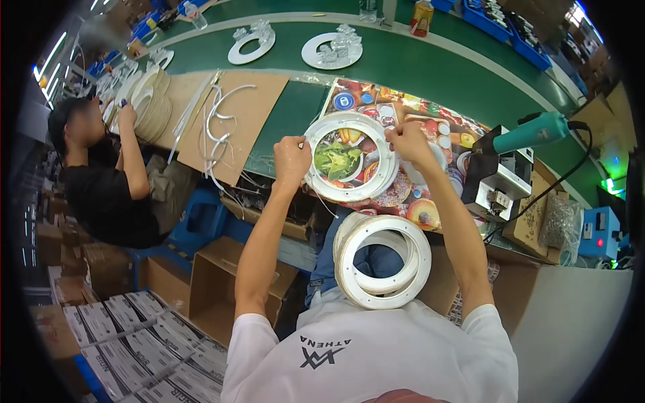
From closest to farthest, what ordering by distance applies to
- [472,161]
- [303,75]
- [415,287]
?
[415,287], [472,161], [303,75]

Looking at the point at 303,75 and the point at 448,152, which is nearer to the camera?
the point at 448,152

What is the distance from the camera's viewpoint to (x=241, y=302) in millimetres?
317

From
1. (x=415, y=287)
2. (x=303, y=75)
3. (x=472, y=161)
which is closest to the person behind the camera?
(x=415, y=287)

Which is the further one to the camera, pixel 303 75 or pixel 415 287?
pixel 303 75

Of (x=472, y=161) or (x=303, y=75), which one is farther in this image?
(x=303, y=75)

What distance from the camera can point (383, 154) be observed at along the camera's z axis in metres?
0.47

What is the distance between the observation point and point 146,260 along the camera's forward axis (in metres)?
1.17

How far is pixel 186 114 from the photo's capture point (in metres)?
0.58

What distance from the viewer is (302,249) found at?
1.12 meters

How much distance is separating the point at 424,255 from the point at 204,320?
1.05 m

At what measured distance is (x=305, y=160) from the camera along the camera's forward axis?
0.38m

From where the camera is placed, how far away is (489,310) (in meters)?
0.20

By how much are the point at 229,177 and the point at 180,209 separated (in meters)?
0.53

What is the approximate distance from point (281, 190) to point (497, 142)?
1.289 ft

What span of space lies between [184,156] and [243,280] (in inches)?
18.41

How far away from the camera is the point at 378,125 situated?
1.556ft

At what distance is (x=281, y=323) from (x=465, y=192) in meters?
0.85

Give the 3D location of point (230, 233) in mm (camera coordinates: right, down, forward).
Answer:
(-562, 205, 1097)

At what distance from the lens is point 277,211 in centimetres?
35.4

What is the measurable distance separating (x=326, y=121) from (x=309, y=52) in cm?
30.5

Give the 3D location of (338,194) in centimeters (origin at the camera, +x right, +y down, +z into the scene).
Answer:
(2.6, -0.8, 46.7)

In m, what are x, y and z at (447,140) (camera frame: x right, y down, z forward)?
(0.317, -0.151, 0.463)
